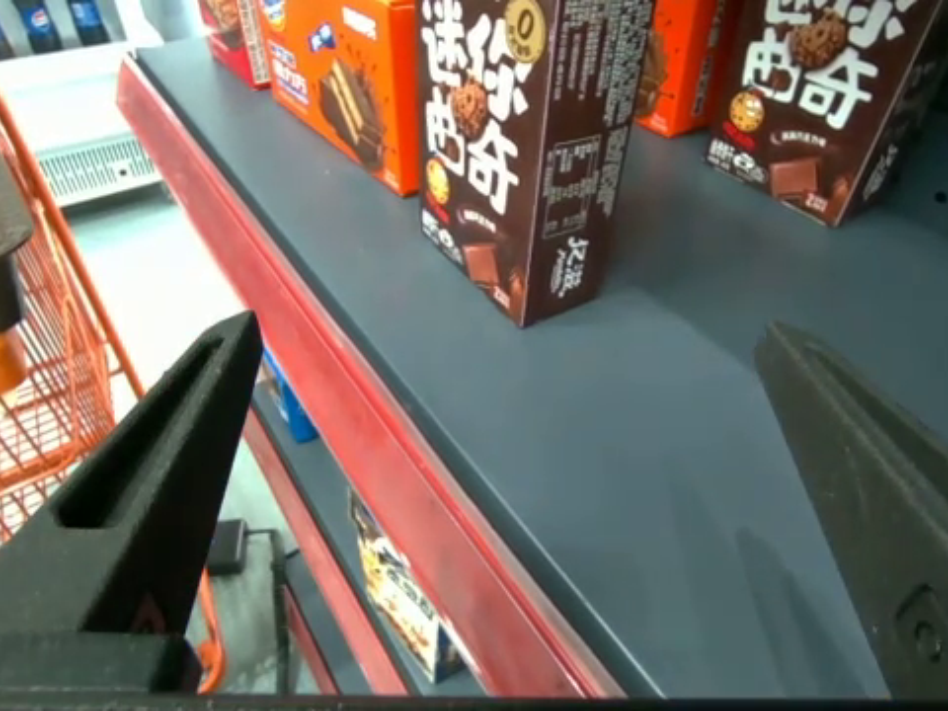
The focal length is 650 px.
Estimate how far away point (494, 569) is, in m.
0.218
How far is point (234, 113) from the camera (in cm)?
45.9
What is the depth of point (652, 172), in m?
0.402
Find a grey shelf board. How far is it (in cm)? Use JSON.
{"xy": [631, 455], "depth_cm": 25.0}
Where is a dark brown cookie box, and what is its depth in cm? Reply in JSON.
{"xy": [518, 147], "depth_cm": 26.5}
